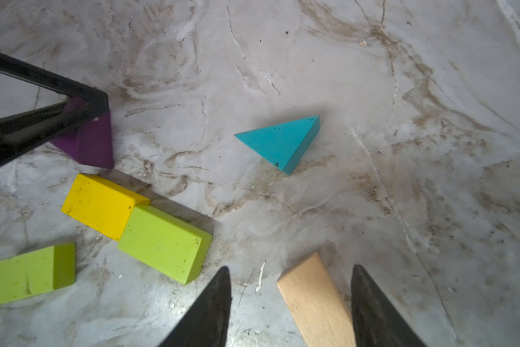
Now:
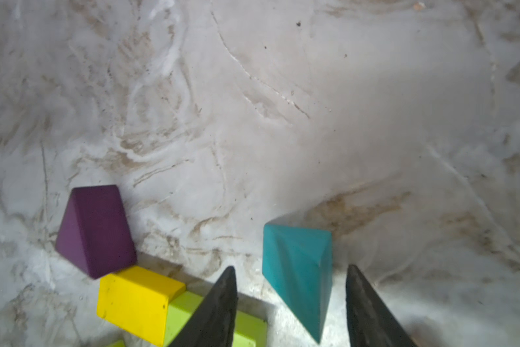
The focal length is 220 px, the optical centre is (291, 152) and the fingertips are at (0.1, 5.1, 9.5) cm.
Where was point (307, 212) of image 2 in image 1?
[263, 158]
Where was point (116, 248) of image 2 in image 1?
[100, 157]
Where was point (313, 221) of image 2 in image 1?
[266, 165]
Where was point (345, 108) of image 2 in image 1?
[305, 93]
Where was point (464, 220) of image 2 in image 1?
[363, 178]
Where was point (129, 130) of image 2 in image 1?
[134, 72]
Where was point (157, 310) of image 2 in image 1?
[123, 209]
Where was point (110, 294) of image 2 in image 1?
[80, 193]
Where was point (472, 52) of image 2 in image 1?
[386, 78]
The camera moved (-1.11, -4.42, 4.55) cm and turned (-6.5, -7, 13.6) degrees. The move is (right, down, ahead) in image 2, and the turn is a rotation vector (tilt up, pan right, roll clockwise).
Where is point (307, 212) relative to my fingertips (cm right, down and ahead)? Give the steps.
Same point in image 1: (263, 158)
Lens distortion: small
Corrected for the turn = (263, 158) rotated by (6.5, 7, -13.6) degrees = (289, 136)
Disparity in y = 136 - 212 = -76 px
Pixels from centre = 136 - 152 = -16 px
Depth = (focal length · move down - pixels from centre · move ahead) / disparity = (220 · (-4.42) - (-16) · 4.55) / (-76) = (-972.4 - (-72.8)) / (-76) = -899.6 / (-76) = 11.8 cm
Right of the camera ≈ 0.8 cm
Down from the camera ≈ 3.0 cm
From the fingertips = (right, down, depth) - fingertips = (0.8, 3.0, 11.8) - (0.1, 5.1, 9.5) = (0.7, -2.1, 2.3) cm
Would closing now pinch that exact spot? no
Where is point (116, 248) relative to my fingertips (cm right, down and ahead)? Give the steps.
Same point in image 1: (100, 157)
Lens distortion: small, but non-square pixels can throw off triangulation
Estimated depth ≈ 15.2 cm
Right of the camera ≈ -12.1 cm
Down from the camera ≈ 6.1 cm
From the fingertips = (right, down, depth) - fingertips = (-12.1, 6.1, 15.2) - (0.1, 5.1, 9.5) = (-12.2, 1.0, 5.7) cm
Would closing now pinch that exact spot? no
